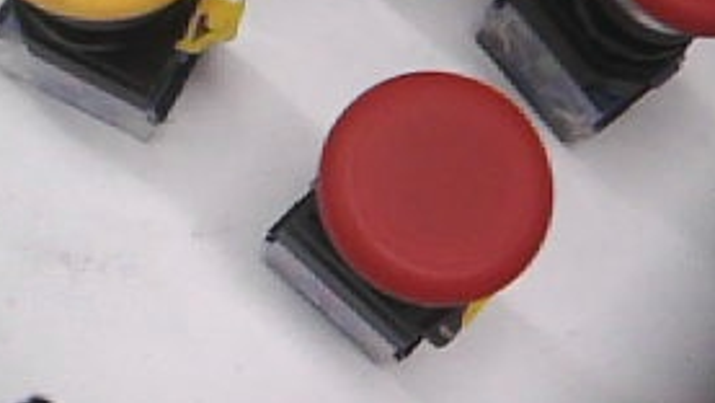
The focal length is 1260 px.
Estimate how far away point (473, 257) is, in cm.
19.8
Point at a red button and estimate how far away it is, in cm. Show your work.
Position in the image: (434, 179)
Endpoints: (318, 189), (551, 189)
Span in the image = 551 - 318 = 233 px
Actual span ≈ 3.7 cm
Depth = focal length * actual span / span in the image = 1260 * 3.7 / 233 = 20.0 cm
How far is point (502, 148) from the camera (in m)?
0.204
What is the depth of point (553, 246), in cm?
28.2
